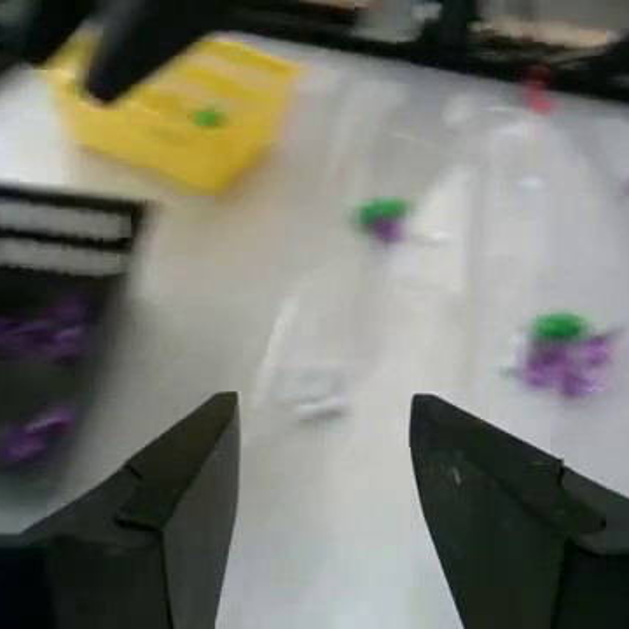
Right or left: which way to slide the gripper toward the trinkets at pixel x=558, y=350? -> right
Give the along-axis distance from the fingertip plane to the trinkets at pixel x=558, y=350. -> 0.189 metres
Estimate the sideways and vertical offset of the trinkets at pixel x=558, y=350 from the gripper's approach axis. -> right by 0.144 metres and down by 0.066 metres
